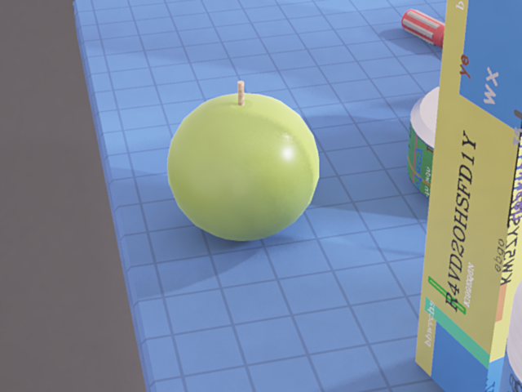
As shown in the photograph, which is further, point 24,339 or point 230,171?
point 24,339

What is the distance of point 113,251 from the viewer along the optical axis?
1.86m

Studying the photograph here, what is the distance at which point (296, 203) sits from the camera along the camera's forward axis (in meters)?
0.42

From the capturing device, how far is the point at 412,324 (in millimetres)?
392

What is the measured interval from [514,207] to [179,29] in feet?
1.24

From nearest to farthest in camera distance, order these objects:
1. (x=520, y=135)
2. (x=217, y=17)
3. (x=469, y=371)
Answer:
(x=520, y=135) < (x=469, y=371) < (x=217, y=17)

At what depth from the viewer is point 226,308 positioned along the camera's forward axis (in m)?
0.40

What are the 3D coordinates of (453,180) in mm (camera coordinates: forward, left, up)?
(318, -61, 5)

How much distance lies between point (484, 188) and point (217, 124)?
139 mm

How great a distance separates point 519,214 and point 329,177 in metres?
0.19

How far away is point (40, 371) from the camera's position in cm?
159.4

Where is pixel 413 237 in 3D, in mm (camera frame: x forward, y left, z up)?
(441, -67, -18)

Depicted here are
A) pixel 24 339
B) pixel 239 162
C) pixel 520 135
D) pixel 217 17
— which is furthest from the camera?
pixel 24 339

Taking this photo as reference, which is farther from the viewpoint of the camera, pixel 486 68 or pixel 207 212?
pixel 207 212

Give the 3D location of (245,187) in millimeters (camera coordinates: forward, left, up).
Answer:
(404, 6, 3)

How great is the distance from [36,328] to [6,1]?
4.879 feet

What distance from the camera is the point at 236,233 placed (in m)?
0.42

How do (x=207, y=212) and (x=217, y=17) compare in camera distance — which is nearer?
(x=207, y=212)

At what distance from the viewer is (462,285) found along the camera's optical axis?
32.9 centimetres

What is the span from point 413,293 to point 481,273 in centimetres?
9.2

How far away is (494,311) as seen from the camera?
0.32m

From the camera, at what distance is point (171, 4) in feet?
2.19

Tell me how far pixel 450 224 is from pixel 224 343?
0.348 ft
